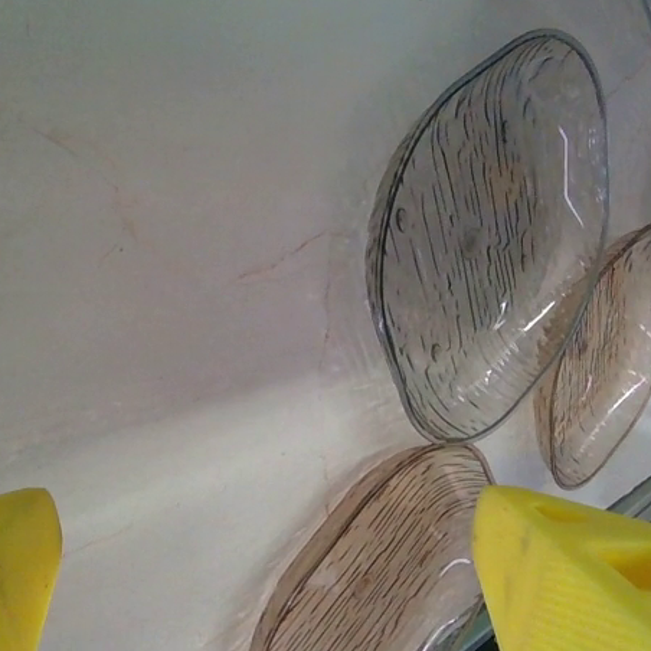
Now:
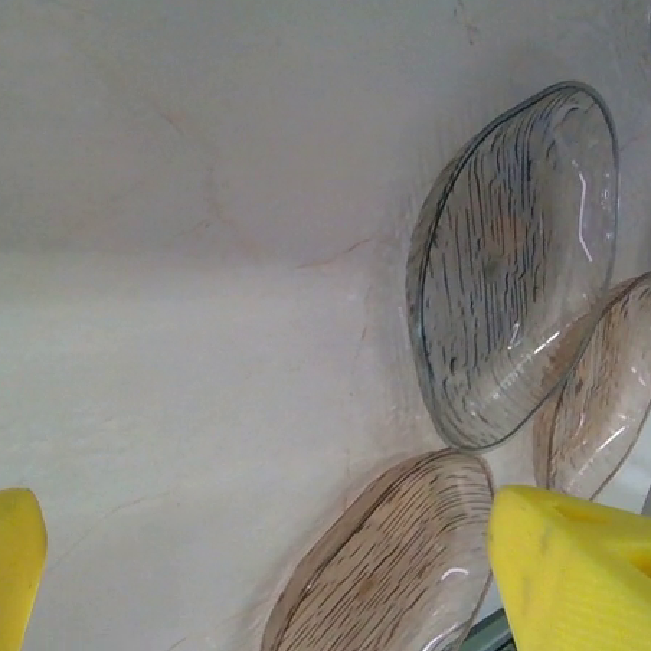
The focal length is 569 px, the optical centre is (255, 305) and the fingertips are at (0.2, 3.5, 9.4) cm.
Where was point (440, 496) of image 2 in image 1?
[434, 485]
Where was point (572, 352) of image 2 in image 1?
[568, 321]
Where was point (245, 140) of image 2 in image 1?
[153, 149]
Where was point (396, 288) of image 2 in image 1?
[359, 282]
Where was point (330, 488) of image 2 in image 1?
[309, 495]
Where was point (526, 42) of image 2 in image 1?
out of view
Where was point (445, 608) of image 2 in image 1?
[452, 592]
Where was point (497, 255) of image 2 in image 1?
[475, 228]
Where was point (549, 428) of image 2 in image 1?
[549, 403]
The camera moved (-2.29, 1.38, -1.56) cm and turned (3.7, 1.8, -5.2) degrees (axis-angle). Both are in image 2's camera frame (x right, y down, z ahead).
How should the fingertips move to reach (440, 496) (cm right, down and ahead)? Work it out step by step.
Same point in image 1: (434, 485)
Lens distortion: small
Without the rotation = (434, 485) rotated by (-3.7, -1.8, 5.2) degrees = (400, 540)
Shift in y = 540 - 496 = 44 px
Pixels from centre = 540 - 305 = 235 px
Depth = (focal length * move down - pixels from centre * move ahead) / shift = (569 * 1.38 - 235 * (-1.56)) / 44 = (785.22 - (-366.6)) / 44 = 1151.82 / 44 = 26.2 cm
Right of the camera = (x - centre x) * depth / focal length = (440 - 255) * 26.2 / 569 = 8.5 cm
Down from the camera = (y - centre y) * depth / focal length = (496 - 305) * 26.2 / 569 = 8.8 cm
Offset = (right, down, depth) - fingertips = (8.5, 8.8, 26.2) - (0.2, 3.5, 9.4) = (8.3, 5.3, 16.8) cm
Is that point where the fingertips would close? no
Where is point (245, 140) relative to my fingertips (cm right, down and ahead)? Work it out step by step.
Same point in image 1: (153, 149)
Lens distortion: small
Without the rotation = (153, 149) rotated by (-3.7, -1.8, 5.2) degrees = (149, 178)
Shift in x = 149 - 245 = -96 px
Pixels from centre = 149 - 255 = -106 px
Depth = (focal length * move right - pixels from centre * move ahead) / shift = (569 * (-2.29) - (-106) * (-1.56)) / (-96) = (-1303.01 - 165.36) / (-96) = -1468.37 / (-96) = 15.3 cm
Right of the camera = (x - centre x) * depth / focal length = (245 - 255) * 15.3 / 569 = -0.3 cm
Down from the camera = (y - centre y) * depth / focal length = (140 - 305) * 15.3 / 569 = -4.4 cm
Offset = (right, down, depth) - fingertips = (-0.3, -4.4, 15.3) - (0.2, 3.5, 9.4) = (-0.5, -7.9, 5.9) cm
Is that point where the fingertips would close? no
